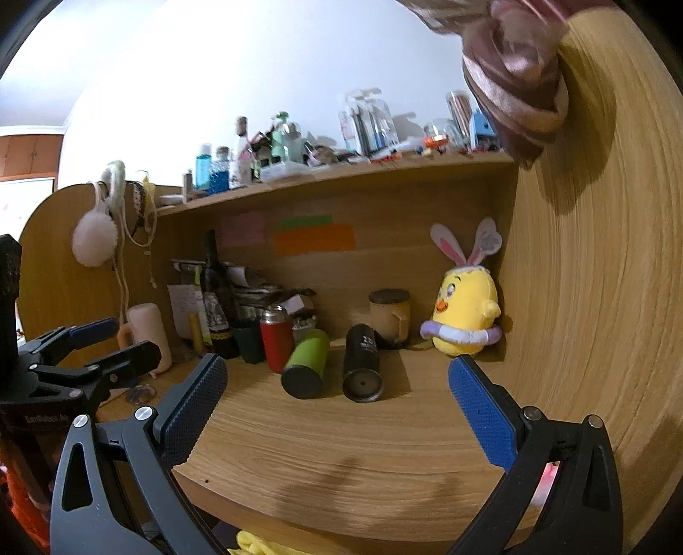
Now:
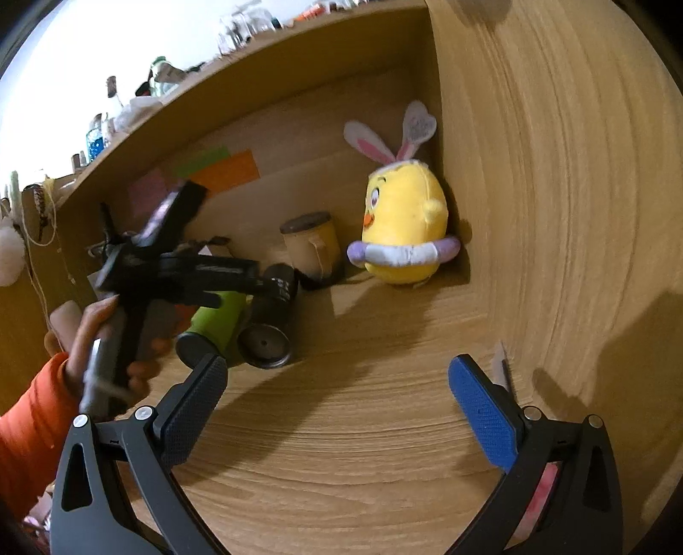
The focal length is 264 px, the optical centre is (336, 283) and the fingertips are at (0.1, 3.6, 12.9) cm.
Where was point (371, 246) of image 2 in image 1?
[444, 326]
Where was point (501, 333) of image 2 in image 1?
[522, 395]
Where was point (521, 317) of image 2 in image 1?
[536, 388]
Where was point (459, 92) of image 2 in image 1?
[526, 229]
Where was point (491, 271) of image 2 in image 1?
[522, 355]
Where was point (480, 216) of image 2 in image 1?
[521, 316]
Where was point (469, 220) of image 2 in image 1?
[512, 317]
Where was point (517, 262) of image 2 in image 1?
[540, 349]
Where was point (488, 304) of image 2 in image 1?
[516, 376]
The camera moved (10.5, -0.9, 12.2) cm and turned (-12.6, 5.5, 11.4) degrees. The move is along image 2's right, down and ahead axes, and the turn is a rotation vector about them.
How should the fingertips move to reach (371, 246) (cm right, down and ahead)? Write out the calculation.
In image 1: (444, 326)
Lens distortion: too large to triangulate
Depth ≈ 32.5 cm
Right of the camera ≈ 4.4 cm
Down from the camera ≈ -4.7 cm
From the fingertips = (right, down, depth) - fingertips = (4.4, -4.7, 32.5) - (0.1, 3.6, 12.9) = (4.3, -8.3, 19.6) cm
Between the fingers? no
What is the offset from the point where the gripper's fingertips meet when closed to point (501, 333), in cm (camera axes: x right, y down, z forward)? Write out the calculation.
In image 1: (522, 395)
Lens distortion: too large to triangulate
Depth ≈ 23.0 cm
Right of the camera ≈ 17.0 cm
Down from the camera ≈ 5.2 cm
From the fingertips = (right, down, depth) - fingertips = (17.0, 5.2, 23.0) - (0.1, 3.6, 12.9) = (16.9, 1.6, 10.1) cm
Between the fingers? no
